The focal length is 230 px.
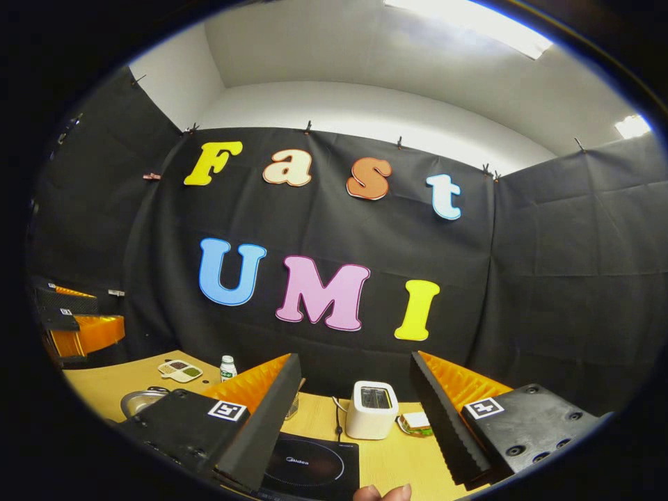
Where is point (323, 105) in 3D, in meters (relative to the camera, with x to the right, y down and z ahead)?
(-0.095, -1.103, 1.207)

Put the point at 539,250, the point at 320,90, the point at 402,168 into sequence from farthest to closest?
the point at 320,90 → the point at 402,168 → the point at 539,250

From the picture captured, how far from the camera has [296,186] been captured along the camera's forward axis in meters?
1.038

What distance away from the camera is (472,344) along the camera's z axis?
87.3 cm

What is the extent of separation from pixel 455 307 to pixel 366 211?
673 mm

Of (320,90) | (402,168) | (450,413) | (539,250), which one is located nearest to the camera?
(450,413)

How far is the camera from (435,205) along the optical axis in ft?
3.295

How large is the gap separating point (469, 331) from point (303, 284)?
84.8cm

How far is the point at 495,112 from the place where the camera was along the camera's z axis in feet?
3.870

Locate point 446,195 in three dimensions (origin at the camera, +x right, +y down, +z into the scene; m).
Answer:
(0.569, -0.324, 1.014)

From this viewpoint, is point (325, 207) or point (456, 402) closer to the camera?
point (456, 402)

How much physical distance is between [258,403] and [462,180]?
131.8 cm

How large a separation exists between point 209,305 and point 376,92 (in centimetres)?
194.5

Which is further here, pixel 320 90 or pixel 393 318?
pixel 320 90

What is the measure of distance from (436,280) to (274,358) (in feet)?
2.811

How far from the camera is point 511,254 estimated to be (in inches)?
32.99

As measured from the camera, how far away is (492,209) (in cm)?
99.8

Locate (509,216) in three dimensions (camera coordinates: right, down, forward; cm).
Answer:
(91.0, -21.5, 89.4)

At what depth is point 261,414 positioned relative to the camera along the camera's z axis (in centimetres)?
6.7

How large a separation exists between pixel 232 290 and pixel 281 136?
94.7 cm

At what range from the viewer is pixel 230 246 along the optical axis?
0.969m

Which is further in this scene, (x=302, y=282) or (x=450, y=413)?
(x=302, y=282)

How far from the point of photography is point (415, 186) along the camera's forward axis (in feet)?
3.378
